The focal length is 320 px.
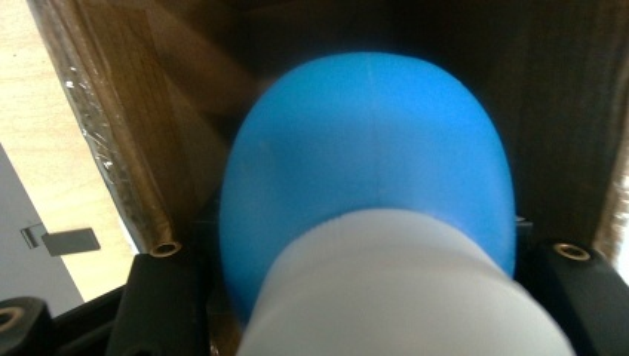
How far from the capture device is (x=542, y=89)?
0.254 ft

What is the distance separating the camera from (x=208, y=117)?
4.17 inches

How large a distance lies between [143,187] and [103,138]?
0.012 metres

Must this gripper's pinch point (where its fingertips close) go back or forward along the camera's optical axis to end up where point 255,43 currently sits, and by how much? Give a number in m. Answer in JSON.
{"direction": "forward", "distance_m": 0.089}

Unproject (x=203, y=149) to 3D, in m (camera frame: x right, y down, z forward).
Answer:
(-0.032, -0.009, 0.094)

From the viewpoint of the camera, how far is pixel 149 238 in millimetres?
65

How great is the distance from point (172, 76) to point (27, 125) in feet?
0.785

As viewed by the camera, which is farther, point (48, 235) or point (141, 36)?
point (48, 235)

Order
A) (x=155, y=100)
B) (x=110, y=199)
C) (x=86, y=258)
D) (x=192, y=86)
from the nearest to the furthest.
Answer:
(x=155, y=100), (x=192, y=86), (x=110, y=199), (x=86, y=258)

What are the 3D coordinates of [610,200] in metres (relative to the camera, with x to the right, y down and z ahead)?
(0.060, 0.005, 0.065)

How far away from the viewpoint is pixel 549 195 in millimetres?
76

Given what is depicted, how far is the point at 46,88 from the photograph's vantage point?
0.759ft

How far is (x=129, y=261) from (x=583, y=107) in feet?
1.058

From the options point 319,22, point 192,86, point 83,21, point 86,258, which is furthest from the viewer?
point 86,258

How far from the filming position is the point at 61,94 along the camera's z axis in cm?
23.3

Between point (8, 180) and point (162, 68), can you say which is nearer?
point (162, 68)

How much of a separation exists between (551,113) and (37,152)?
0.324 metres

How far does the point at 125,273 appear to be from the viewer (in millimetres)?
289

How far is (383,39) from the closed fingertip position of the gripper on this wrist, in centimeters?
13.4

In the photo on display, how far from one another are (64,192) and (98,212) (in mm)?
30

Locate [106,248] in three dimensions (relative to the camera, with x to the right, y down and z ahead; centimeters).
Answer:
(-18.3, 6.2, 28.1)

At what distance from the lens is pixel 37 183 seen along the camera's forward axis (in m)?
0.260

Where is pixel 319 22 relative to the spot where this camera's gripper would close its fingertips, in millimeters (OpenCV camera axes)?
(-7, -104, 85)

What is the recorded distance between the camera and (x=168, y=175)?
76mm

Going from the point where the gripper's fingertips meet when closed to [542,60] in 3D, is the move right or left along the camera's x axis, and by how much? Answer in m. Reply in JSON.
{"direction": "right", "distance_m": 0.045}

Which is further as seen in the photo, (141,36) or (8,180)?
(8,180)

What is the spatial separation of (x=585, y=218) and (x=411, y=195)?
0.036m
